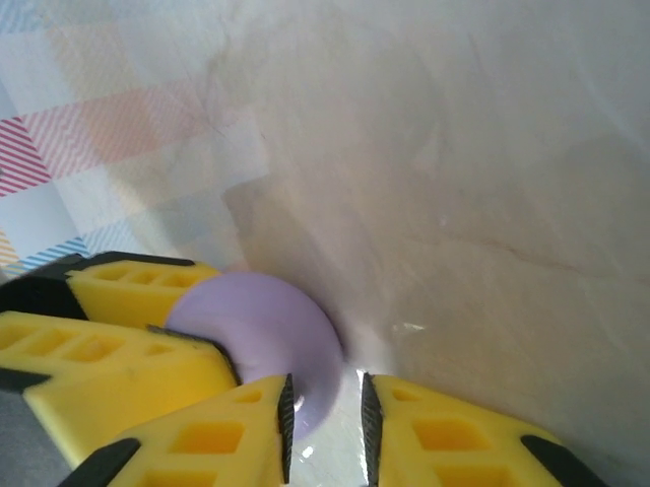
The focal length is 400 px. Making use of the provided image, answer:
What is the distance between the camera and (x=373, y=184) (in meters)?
0.071

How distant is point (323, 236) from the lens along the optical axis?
0.090 metres

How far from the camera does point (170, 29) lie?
0.101m

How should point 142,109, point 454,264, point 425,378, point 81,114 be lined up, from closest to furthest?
point 454,264, point 425,378, point 142,109, point 81,114

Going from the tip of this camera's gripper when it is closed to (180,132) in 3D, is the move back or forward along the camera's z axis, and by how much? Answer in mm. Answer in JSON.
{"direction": "forward", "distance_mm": 32}

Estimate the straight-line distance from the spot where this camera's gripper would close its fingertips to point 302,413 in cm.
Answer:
1.1

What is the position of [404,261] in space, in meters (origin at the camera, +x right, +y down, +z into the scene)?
(0.015, 0.003, 0.073)

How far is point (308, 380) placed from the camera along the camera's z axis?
96 mm

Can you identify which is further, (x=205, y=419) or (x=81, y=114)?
(x=81, y=114)

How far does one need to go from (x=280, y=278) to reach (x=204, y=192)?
41 millimetres

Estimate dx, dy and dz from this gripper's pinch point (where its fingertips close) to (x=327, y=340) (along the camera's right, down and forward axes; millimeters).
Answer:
(0, -11, 7)

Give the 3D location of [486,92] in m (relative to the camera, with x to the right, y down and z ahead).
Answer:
(0.020, -0.019, 0.049)

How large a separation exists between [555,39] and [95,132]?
0.223 metres

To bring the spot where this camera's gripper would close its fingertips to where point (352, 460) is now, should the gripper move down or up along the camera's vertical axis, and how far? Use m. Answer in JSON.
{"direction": "down", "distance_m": 0.040}

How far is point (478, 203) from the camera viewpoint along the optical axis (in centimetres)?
5.6

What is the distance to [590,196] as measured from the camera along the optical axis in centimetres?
4.5

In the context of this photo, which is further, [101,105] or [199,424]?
[101,105]

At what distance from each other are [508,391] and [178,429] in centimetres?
5.7

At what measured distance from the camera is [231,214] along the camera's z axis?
123mm

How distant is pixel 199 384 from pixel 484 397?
2.34 inches

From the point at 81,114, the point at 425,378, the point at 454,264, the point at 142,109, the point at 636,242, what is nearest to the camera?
the point at 636,242

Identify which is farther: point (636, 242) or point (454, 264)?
point (454, 264)

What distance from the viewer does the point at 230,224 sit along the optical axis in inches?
5.00

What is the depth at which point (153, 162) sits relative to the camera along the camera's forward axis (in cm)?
15.7

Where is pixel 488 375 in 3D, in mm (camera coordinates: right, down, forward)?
(30, 23, 70)

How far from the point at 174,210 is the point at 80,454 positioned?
4.03 inches
